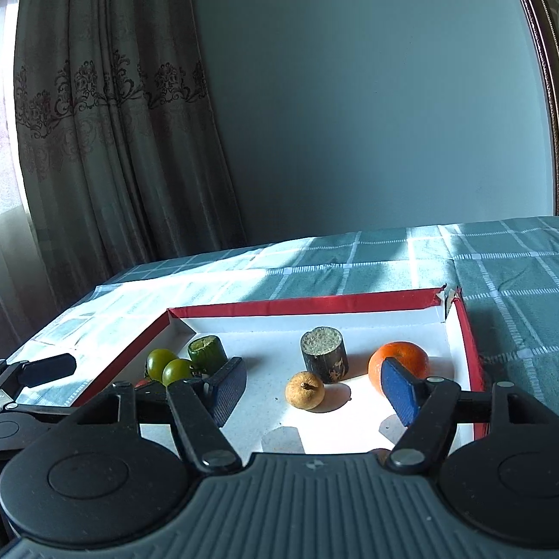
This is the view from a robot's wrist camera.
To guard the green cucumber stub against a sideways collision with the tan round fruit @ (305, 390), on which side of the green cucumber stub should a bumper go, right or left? right
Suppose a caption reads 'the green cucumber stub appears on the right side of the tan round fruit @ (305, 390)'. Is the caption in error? yes
